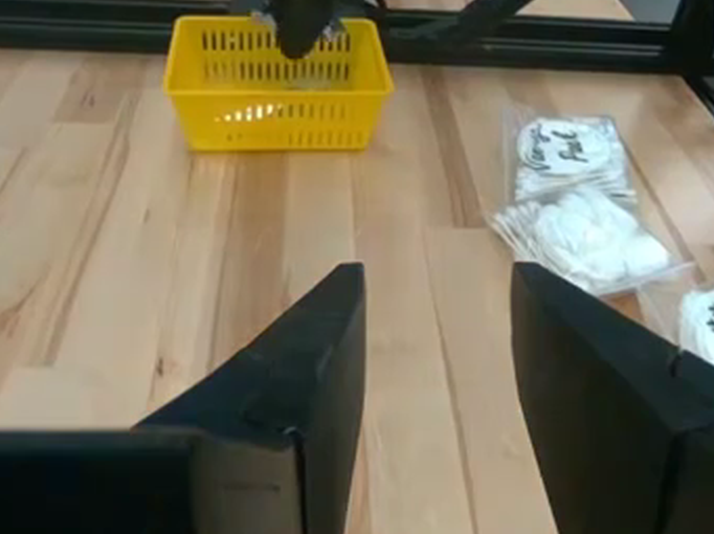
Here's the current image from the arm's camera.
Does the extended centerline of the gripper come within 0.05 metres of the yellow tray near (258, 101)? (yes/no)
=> no
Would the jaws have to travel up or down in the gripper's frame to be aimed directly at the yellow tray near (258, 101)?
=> down
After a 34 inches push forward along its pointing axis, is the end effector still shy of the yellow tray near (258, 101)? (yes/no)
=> no
